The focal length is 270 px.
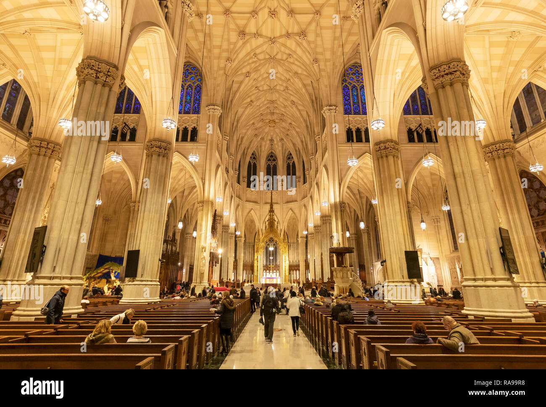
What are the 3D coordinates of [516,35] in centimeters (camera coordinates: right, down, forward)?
(1095, -755, 1222)

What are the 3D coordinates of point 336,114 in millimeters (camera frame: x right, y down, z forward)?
(5356, -7510, 23047)

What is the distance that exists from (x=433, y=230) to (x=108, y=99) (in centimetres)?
2635

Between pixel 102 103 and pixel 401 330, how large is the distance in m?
9.28

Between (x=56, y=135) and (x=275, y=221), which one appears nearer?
(x=56, y=135)

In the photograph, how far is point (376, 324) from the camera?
17.2 ft

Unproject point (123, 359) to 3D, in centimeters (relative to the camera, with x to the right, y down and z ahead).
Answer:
(-148, 155, 269)

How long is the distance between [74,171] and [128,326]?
186 inches

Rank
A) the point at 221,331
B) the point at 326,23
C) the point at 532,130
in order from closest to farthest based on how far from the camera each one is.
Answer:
1. the point at 221,331
2. the point at 532,130
3. the point at 326,23

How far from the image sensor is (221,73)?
24.4 meters

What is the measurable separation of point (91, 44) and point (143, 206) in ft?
20.4

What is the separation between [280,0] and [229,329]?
24901 mm

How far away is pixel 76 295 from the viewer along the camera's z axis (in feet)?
22.4

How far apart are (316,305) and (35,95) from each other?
17112 mm

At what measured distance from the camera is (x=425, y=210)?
2566 cm

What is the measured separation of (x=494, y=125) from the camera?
1389 centimetres

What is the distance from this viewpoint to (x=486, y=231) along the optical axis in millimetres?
7020

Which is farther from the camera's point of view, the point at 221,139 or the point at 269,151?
the point at 269,151

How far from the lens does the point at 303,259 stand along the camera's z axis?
1452 inches

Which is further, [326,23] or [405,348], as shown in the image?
[326,23]

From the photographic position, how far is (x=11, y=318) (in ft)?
20.9

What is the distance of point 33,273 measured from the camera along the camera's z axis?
21.7ft

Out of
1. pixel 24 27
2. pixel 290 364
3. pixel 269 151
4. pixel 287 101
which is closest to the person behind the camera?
pixel 290 364
